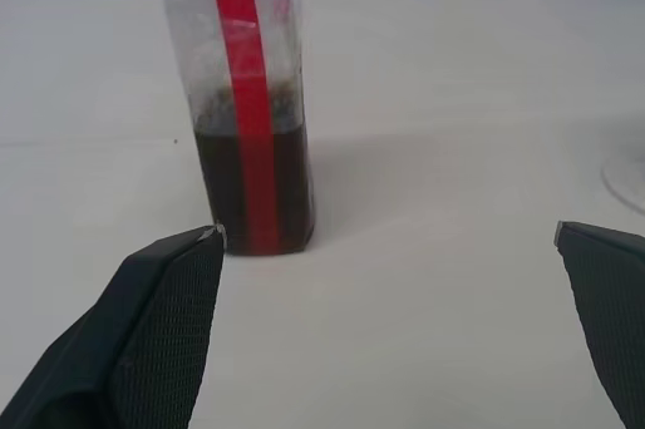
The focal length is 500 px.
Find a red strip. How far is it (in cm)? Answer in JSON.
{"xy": [262, 185], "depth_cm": 19.3}
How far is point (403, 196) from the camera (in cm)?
24.8
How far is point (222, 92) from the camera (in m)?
0.171
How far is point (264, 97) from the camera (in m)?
0.173
